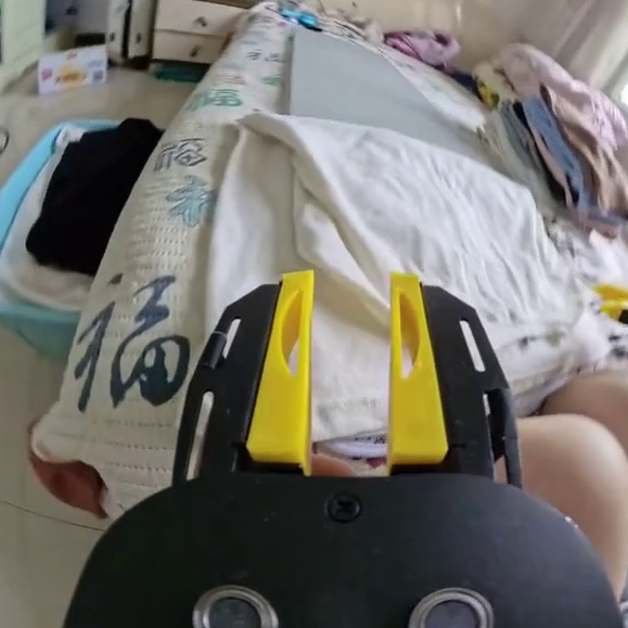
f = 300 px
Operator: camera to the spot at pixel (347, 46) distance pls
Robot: 964 mm
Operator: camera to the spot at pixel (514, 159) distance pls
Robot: 642 mm
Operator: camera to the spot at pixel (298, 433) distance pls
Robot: 70 mm
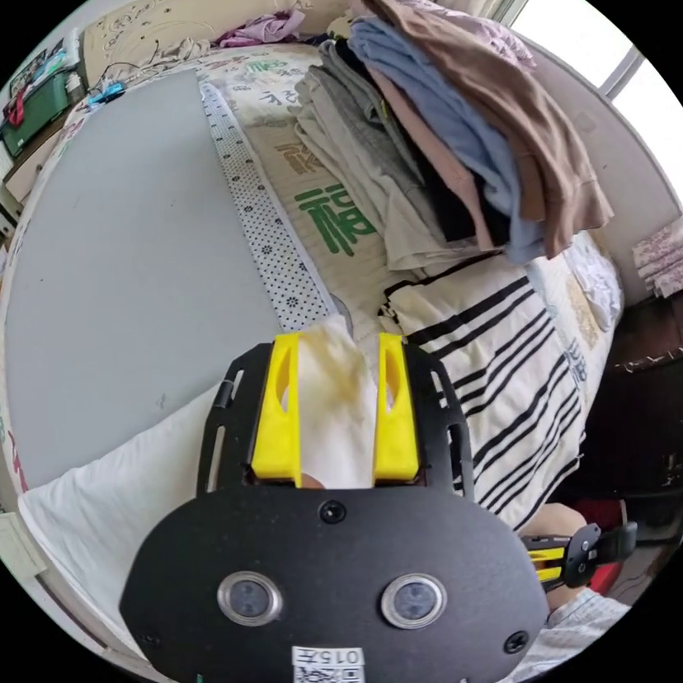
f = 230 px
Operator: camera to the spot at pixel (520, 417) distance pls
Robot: 228 mm
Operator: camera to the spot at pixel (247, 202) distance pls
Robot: 230 mm
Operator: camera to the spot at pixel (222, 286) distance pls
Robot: 201 mm
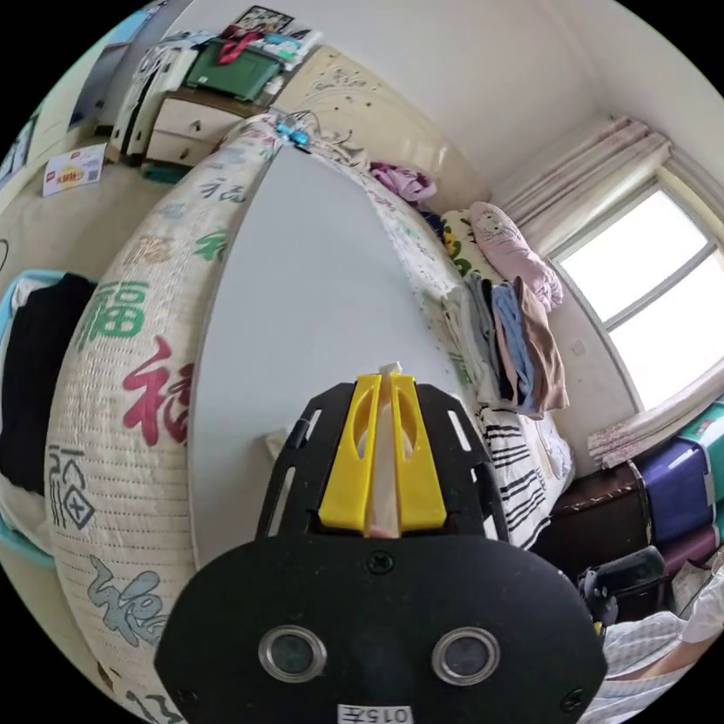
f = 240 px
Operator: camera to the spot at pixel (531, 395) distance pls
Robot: 548 mm
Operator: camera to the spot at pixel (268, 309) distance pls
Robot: 317 mm
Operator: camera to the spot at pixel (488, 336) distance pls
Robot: 652 mm
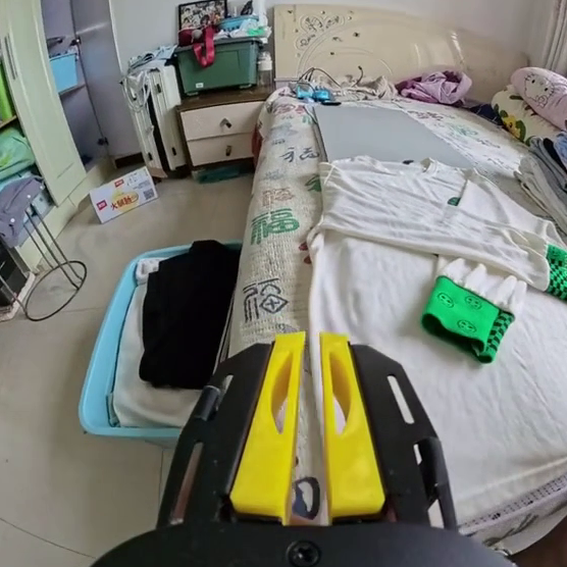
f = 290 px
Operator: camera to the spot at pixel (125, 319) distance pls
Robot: 721 mm
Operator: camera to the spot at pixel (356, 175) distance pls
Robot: 630 mm
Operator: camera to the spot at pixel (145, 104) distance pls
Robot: 1479 mm
